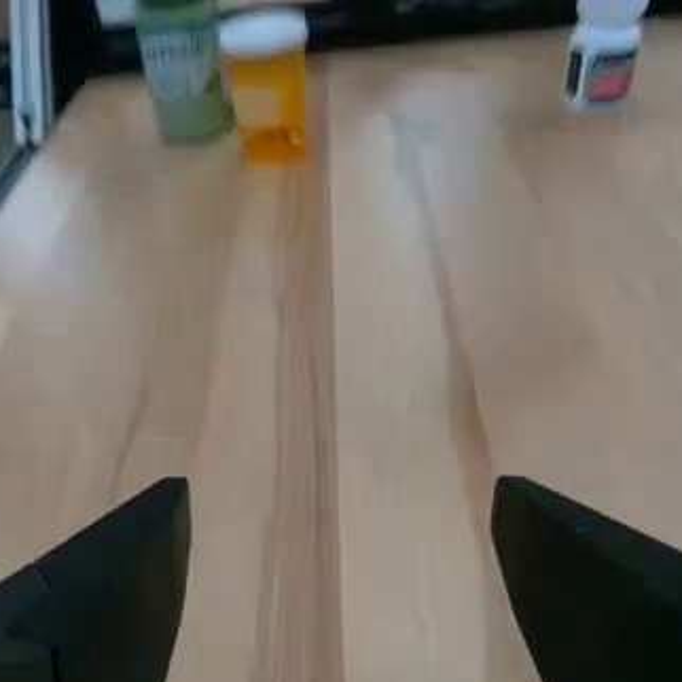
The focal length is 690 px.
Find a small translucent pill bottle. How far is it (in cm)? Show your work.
Pixel: (263, 34)
Edge pixels: (230, 87), (306, 86)
Span in pixels = √((306 - 230)² + (87 - 86)²) = 76 px
Physical span ≈ 4.0 cm
Depth = focal length · physical span / span in pixels = 690 · 4.0 / 76 = 36.3 cm
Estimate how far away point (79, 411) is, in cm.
24.8
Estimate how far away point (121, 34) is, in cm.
51.7
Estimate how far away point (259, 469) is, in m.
0.219
